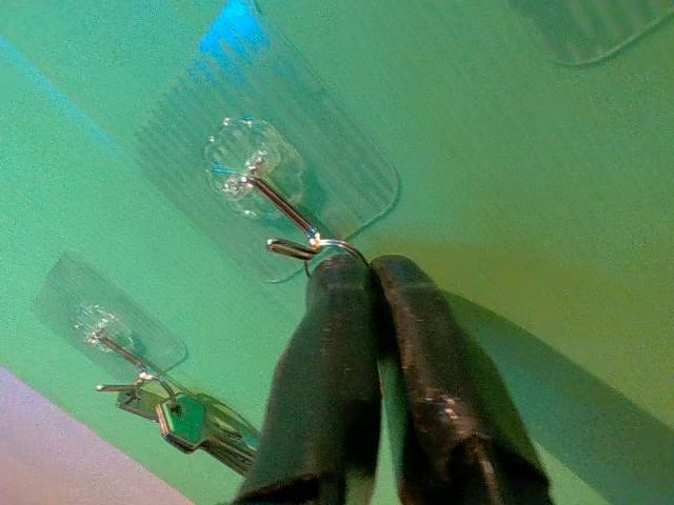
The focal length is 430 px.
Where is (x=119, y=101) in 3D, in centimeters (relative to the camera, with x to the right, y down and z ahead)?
(-5.6, -3.8, 10.9)

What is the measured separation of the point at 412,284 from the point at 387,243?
0.022 meters

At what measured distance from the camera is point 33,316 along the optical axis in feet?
0.592

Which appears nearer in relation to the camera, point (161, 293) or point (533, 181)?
point (533, 181)

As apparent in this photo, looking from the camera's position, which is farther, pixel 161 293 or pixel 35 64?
pixel 161 293

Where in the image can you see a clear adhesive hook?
(253,174)

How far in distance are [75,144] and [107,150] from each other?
0.012 meters

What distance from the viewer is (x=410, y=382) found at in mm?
62

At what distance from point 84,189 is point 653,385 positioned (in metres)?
0.161

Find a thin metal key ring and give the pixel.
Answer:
[337,248]

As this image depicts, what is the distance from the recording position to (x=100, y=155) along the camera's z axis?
0.121m

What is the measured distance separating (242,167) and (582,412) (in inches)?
4.10

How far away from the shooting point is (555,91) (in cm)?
7.7

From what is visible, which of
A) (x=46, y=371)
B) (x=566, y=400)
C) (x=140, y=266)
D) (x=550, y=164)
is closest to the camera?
(x=550, y=164)

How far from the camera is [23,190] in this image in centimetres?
13.9

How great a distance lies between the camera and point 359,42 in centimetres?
8.4

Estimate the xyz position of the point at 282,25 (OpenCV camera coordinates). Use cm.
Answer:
(-1.1, -4.5, 8.7)

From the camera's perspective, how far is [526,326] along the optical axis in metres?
0.101

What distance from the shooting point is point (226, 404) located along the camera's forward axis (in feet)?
0.555
